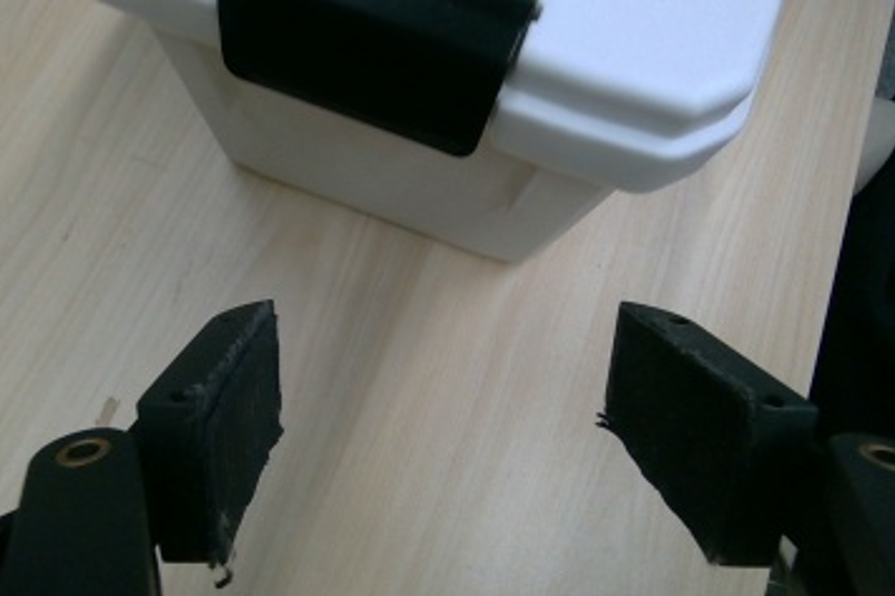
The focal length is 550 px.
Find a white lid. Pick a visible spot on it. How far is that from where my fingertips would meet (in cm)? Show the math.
Where the fingertips would meet: at (443, 338), depth ~ 11.4 cm
White lid: at (624, 99), depth ~ 11.6 cm
Forward = object depth - fingertip depth = 11.6 - 11.4 = 0.2 cm
Right of the fingertips ~ 3.9 cm
Down from the fingertips ~ -5.1 cm
Distance = sqrt(forward**2 + right**2 + down**2) = sqrt(0.2**2 + 3.9**2 + (-5.1)**2) = 6.4 cm
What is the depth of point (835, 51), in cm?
29.2
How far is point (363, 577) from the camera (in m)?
0.225
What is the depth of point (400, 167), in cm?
19.0
